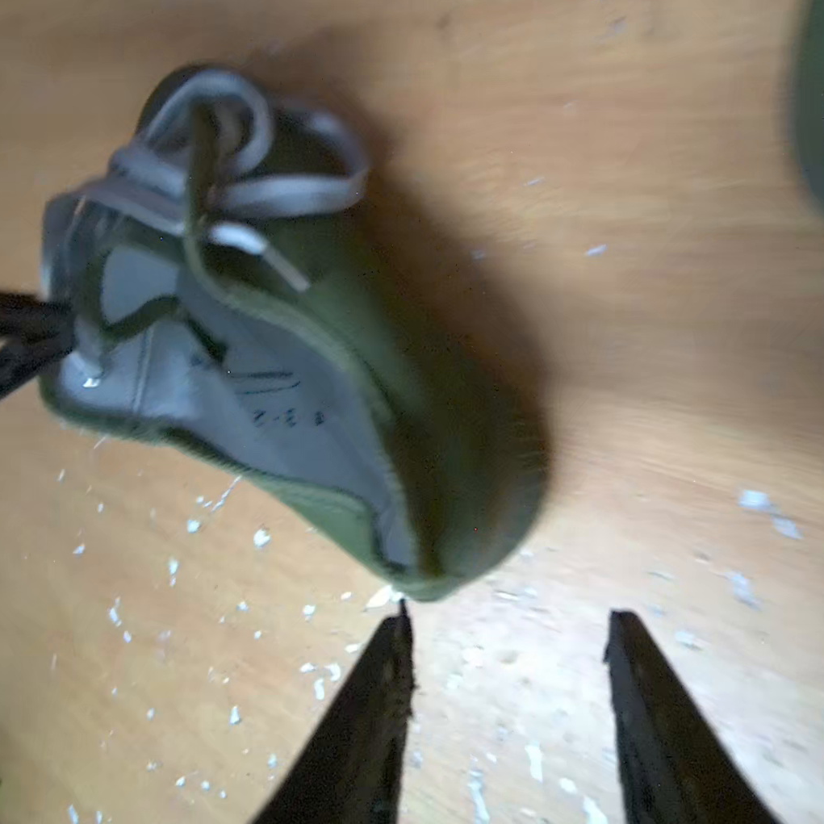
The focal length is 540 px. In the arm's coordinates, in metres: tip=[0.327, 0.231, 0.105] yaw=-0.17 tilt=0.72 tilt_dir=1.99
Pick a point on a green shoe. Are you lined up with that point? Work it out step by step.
Green shoe: at (262, 354)
Where the gripper would land if lowered vertically: (621, 534)
Gap right in the picture ≈ -0.110 m
Gap up in the picture ≈ 0.054 m
Picture right, in the arm's axes = (cos(yaw), sin(yaw)) = (cos(-0.17), sin(-0.17)) = (0.986, -0.169)
Picture up, in the arm's axes = (-sin(yaw), cos(yaw)) = (0.169, 0.986)
Move = gap right * picture right + gap up * picture up = -0.110 * (0.986, -0.169) + 0.054 * (0.169, 0.986) = (-0.099, 0.072) m
Goal = tip + move = (0.327, 0.231) + (-0.099, 0.072) = (0.228, 0.303) m
Length of the move = sqrt((-0.099)^2 + 0.072^2) = 0.122 m
Lined up (within 0.02 m)? 0.122 >= 0.02, so no
